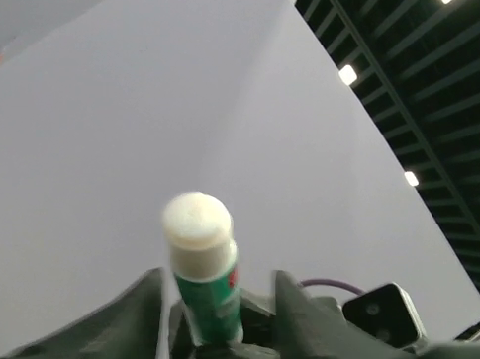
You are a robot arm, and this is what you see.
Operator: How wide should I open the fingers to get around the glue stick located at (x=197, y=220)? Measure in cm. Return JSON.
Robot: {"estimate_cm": 1.8}
